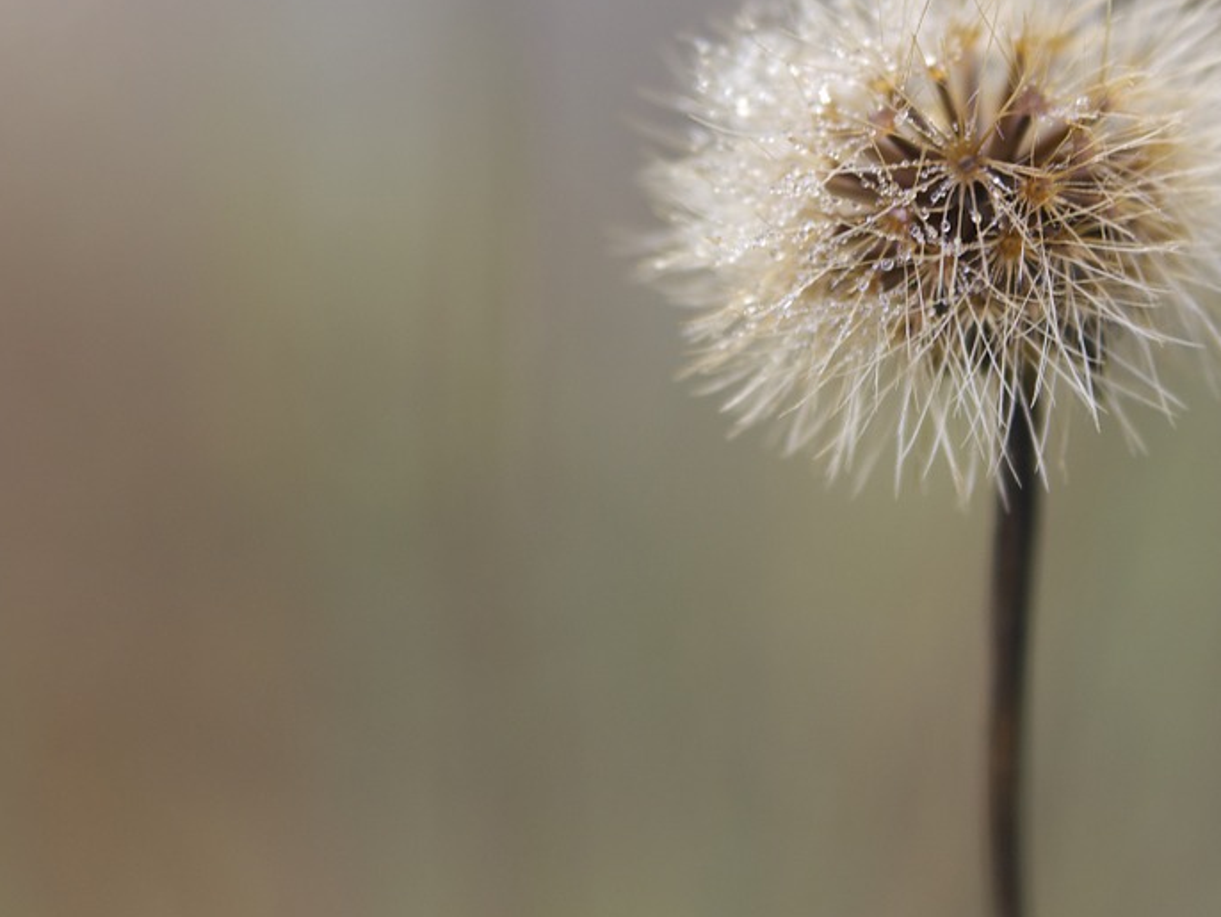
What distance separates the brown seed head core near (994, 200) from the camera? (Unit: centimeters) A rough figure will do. 7 cm
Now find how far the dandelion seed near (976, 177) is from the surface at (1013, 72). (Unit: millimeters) 5 mm
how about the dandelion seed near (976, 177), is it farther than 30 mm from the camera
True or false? true
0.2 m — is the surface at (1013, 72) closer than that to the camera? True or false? true
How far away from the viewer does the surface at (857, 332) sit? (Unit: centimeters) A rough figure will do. 7 cm
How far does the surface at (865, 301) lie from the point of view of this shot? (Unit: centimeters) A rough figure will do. 7 cm
